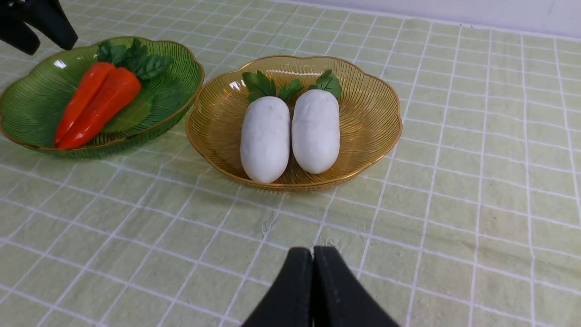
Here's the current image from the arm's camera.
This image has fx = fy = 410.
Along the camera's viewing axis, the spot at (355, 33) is 28 inches out.
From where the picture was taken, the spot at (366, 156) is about 18 inches away.
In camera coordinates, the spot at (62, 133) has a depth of 20 inches.
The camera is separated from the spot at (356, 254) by 15 inches.
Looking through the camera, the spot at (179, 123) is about 21 inches away.
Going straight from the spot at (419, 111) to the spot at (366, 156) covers 5 inches.
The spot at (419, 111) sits 21 inches from the camera.
